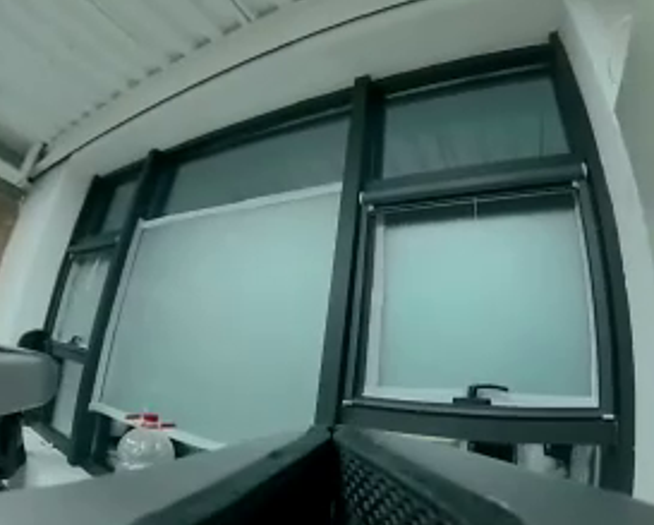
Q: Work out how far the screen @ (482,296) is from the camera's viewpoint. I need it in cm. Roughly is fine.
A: 116 cm
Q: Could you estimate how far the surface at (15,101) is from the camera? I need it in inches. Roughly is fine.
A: 85 in
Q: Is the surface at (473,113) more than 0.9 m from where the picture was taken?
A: yes
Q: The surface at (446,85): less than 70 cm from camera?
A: no
